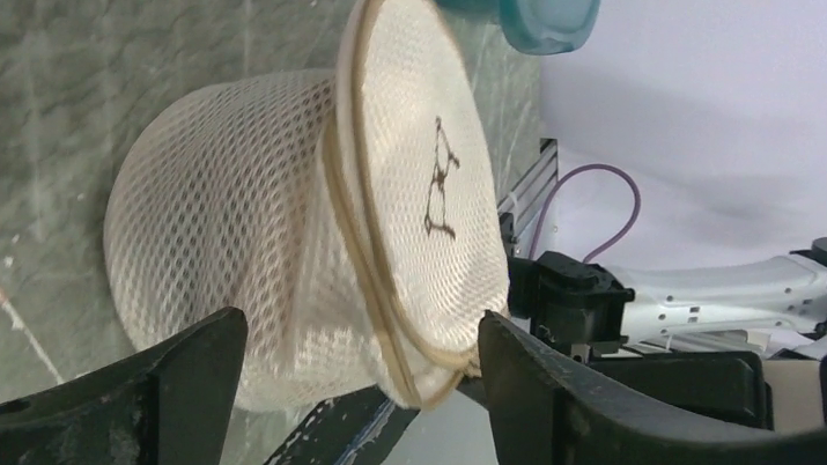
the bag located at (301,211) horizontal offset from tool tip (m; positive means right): -0.02
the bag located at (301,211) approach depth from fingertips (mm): 37
